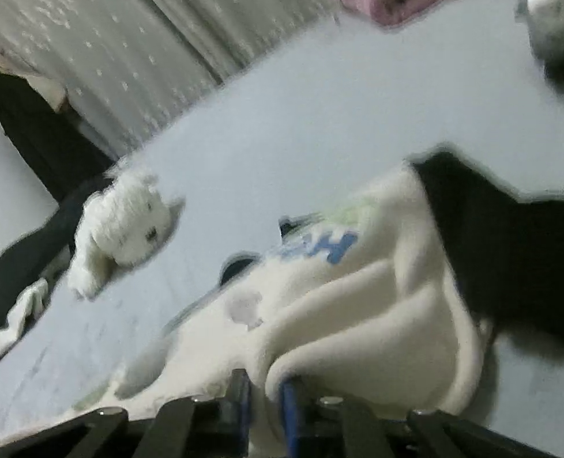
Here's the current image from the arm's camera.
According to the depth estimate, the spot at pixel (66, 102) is ninety inches from the camera.
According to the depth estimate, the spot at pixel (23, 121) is eighty-three inches from the camera.
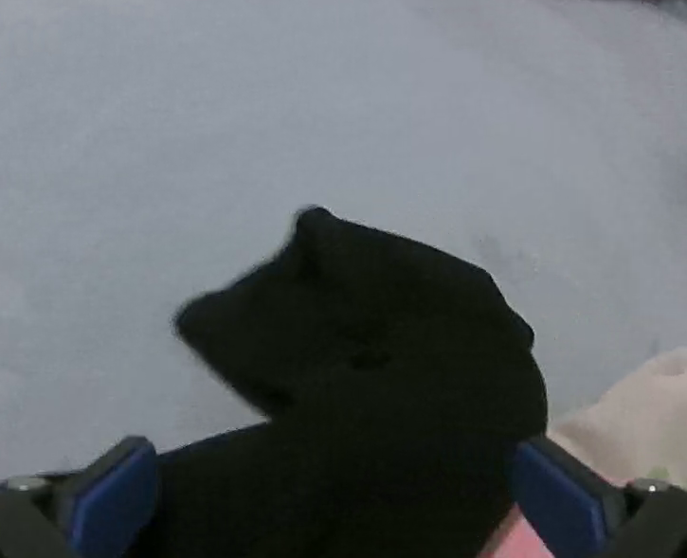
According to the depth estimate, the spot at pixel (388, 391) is eight inches from the camera.
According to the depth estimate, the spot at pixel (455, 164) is fifteen inches from the camera.
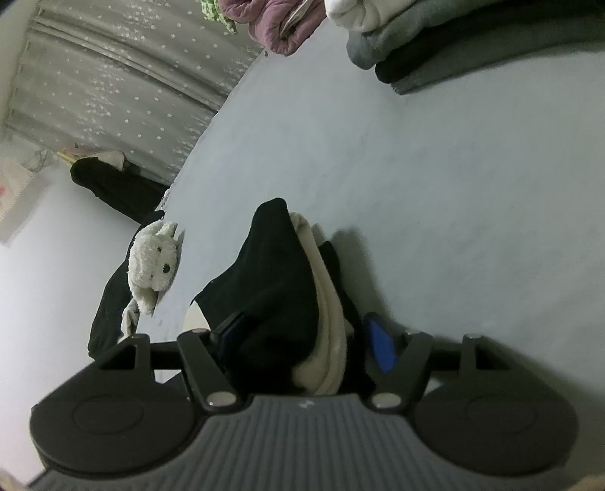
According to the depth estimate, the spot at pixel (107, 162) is seventy-five inches from the camera.
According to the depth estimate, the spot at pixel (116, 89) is sixty-two inches from the camera.
